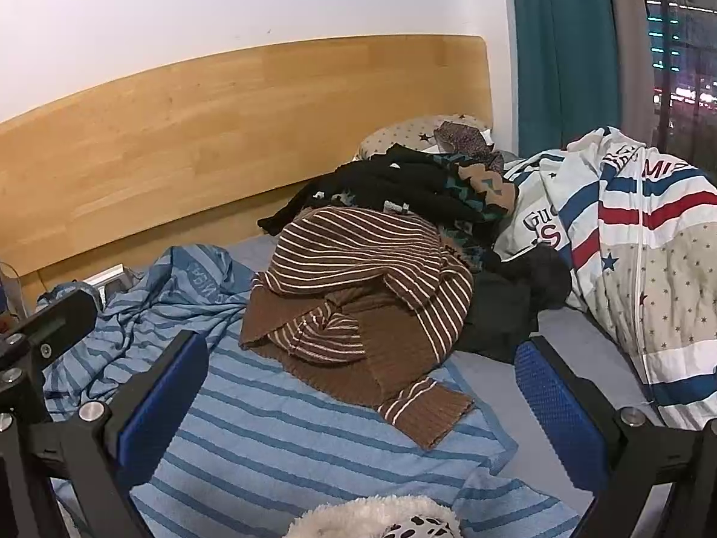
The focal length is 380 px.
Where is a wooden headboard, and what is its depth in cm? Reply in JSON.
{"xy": [112, 172], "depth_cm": 69.1}
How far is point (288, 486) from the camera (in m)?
0.355
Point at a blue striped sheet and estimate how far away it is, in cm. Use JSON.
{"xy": [263, 448], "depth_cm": 40.8}
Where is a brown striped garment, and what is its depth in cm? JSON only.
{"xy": [361, 301], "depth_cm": 55.3}
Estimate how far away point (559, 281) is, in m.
0.563
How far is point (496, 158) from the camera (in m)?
0.844
